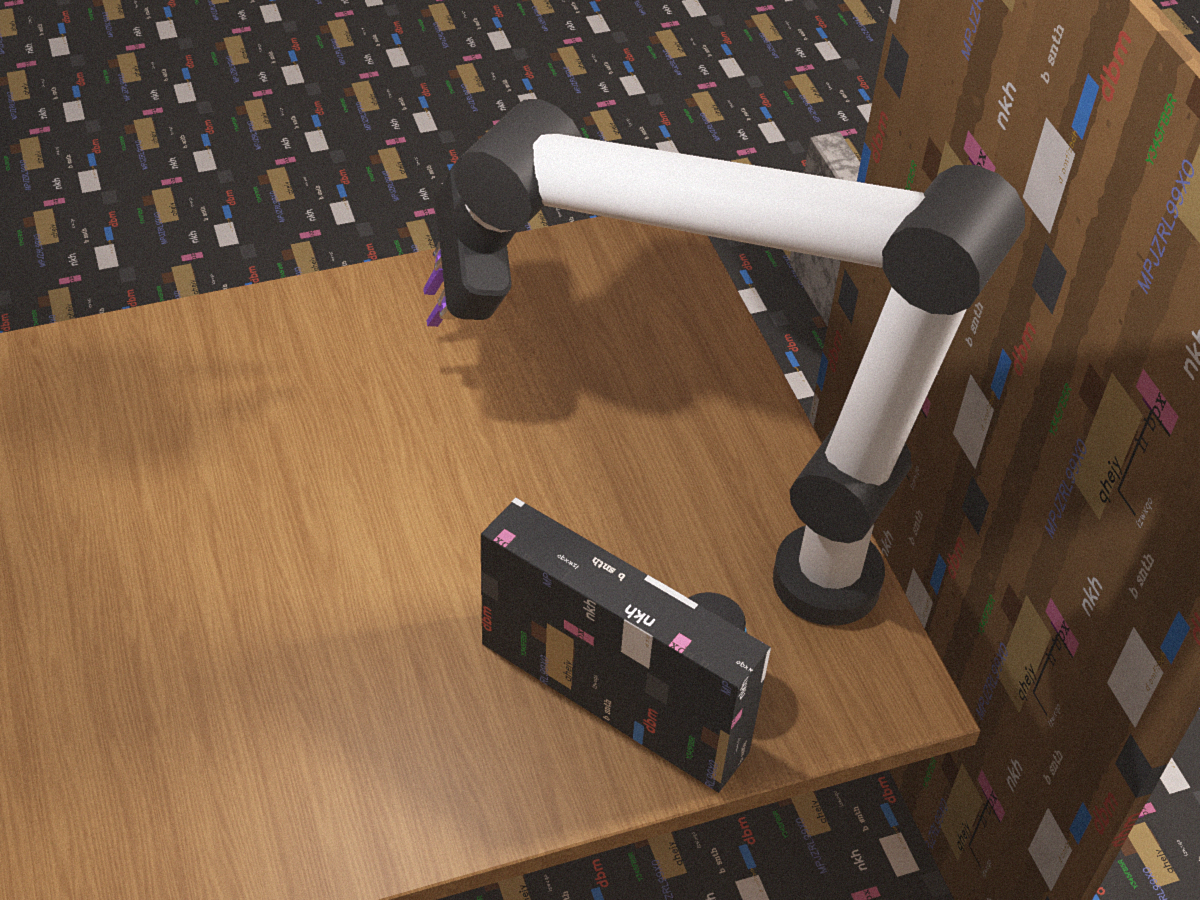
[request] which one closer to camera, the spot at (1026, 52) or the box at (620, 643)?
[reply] the box at (620, 643)
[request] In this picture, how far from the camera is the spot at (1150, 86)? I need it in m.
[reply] 1.61 meters
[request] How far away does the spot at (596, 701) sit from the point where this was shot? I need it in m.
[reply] 1.66 meters
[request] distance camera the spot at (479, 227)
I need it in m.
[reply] 1.65 meters
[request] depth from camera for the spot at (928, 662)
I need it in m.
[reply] 1.74 meters
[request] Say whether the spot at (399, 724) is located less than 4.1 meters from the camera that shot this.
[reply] yes
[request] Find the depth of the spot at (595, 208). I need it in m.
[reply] 1.55 meters
